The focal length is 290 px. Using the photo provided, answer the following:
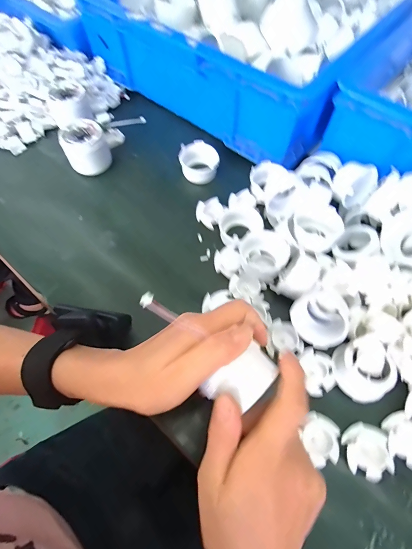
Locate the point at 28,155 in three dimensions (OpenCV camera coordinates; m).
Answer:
(-0.270, -0.182, 0.436)

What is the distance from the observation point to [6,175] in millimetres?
420

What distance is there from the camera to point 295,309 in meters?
0.295

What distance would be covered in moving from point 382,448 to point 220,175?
36.9 centimetres

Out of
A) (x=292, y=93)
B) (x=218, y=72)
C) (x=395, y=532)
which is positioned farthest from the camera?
(x=218, y=72)

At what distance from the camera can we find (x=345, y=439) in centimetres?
26.4

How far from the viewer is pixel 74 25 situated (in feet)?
1.535

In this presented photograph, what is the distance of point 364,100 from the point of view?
12.63 inches

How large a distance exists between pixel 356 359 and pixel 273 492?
0.150 m

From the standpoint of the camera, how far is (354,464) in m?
0.257

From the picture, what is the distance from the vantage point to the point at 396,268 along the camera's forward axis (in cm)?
28.7

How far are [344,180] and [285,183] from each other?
7.1 cm

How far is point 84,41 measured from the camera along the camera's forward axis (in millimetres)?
484

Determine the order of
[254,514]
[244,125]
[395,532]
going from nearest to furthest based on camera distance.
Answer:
[254,514]
[395,532]
[244,125]

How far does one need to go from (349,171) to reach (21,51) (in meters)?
0.555

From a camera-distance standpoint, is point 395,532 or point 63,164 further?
point 63,164

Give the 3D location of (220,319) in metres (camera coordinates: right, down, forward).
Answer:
(0.010, 0.033, 0.210)

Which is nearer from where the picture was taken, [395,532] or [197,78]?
[395,532]

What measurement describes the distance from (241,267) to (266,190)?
114 millimetres

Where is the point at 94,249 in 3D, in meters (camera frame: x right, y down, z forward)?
(-0.140, -0.031, 0.359)

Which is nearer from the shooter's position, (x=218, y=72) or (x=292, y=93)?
(x=292, y=93)

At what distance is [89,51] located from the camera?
497mm

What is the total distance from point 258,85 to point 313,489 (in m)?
0.390
